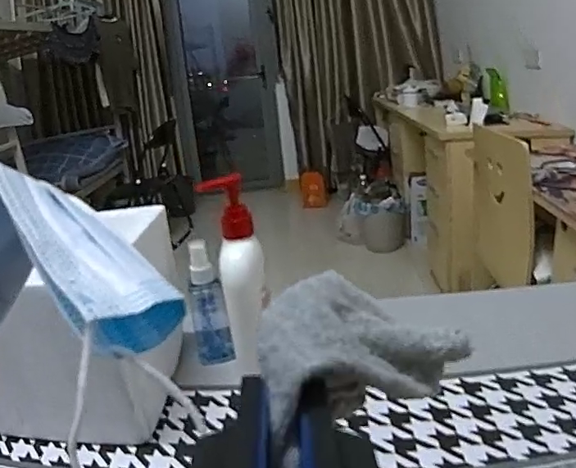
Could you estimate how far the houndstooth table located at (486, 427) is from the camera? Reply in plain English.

The depth is 1.2 feet.

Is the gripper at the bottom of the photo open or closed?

The gripper is closed on a piece of soft grey fabric.

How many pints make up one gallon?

Eight pints

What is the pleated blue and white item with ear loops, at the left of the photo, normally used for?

It is worn on the face to cover the nose and mouth.

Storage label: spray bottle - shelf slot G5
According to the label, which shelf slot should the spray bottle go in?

The spray bottle should go in shelf slot G5.

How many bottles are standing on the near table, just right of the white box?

There are two bottles.

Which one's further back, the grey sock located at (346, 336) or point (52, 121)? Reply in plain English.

The more distant is point (52, 121).

